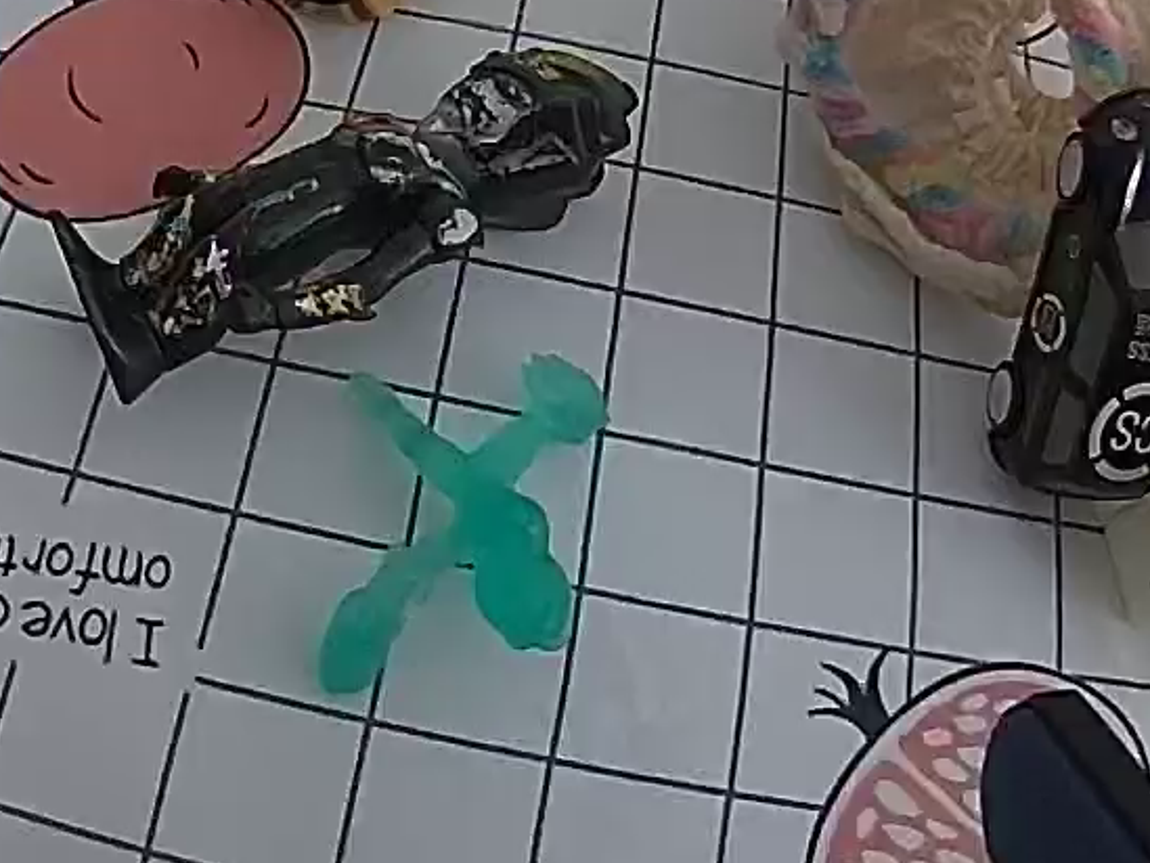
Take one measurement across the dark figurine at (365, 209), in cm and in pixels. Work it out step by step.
Physical size ≈ 10.2 cm
Opposite edges: (86, 309), (632, 114)
Size in pixels = √((632 − 86)² + (309 − 114)²) = 580 px
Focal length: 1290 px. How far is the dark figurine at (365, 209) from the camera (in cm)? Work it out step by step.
Distance from the camera = focal length × physical size ÷ size in pixels = 1290 × 10.2 ÷ 580 = 22.7 cm
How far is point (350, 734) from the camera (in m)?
0.197
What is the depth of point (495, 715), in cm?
19.9
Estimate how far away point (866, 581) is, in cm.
21.2
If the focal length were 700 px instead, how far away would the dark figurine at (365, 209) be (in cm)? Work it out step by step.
Distance from the camera = focal length × physical size ÷ size in pixels = 700 × 10.2 ÷ 580 = 12.3 cm
